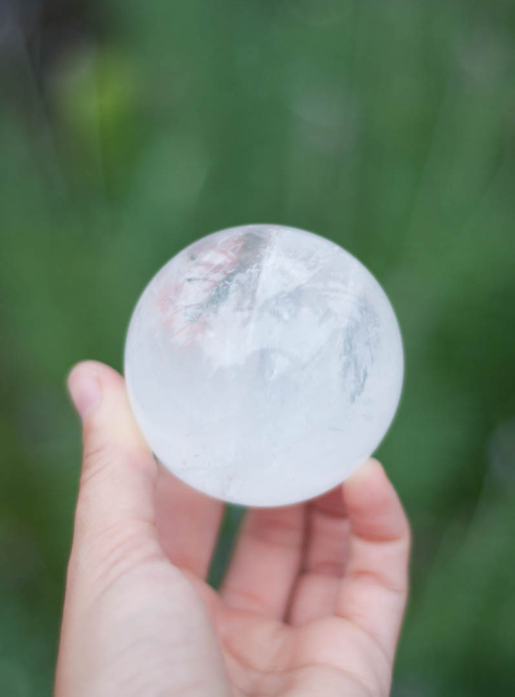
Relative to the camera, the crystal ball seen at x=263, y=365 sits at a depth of 26.7 centimetres.
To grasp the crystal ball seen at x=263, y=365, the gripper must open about 7.5 centimetres.
